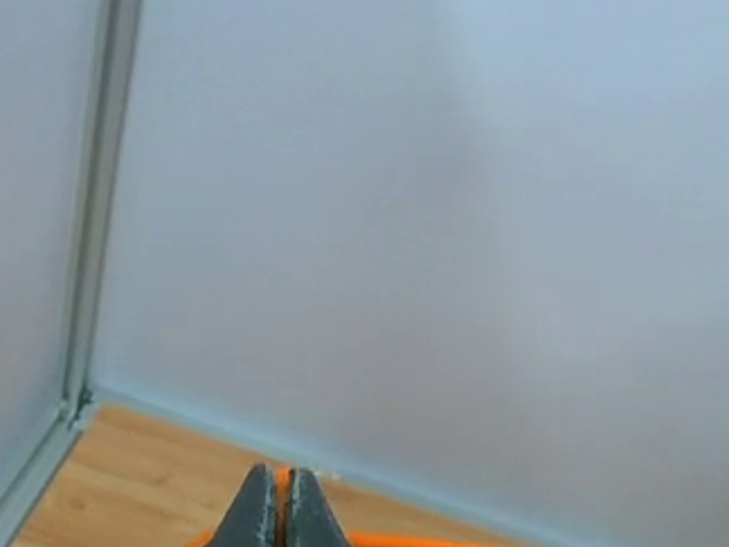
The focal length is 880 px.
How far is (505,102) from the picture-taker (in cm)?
76.3

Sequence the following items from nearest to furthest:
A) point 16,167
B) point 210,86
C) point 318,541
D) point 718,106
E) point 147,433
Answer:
point 318,541
point 16,167
point 718,106
point 210,86
point 147,433

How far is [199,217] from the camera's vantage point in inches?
33.55

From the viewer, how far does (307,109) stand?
78.8 cm

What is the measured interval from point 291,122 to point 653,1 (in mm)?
305

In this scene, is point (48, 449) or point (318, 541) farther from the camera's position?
point (48, 449)

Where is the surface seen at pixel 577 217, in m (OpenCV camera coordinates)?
(0.185, -0.048, 0.800)

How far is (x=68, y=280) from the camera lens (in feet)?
2.821

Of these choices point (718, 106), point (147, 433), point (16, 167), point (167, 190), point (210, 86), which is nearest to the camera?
point (16, 167)

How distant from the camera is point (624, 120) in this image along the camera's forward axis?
756mm

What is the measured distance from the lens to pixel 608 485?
0.931 m

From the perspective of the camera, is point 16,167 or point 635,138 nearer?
point 16,167

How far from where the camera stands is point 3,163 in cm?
63.9

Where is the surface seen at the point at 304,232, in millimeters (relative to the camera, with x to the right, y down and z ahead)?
(-58, -37, 843)

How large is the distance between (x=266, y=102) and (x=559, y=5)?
0.253 m

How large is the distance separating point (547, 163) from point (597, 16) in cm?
12.3

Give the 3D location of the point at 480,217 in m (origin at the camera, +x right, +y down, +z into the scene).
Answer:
(0.102, -0.049, 0.813)

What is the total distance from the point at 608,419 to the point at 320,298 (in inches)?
12.36

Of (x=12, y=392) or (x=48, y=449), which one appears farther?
(x=48, y=449)

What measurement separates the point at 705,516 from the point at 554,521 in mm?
154

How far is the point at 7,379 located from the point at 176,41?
0.336 metres

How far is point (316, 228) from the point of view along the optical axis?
2.758 ft

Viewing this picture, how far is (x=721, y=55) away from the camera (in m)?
0.724
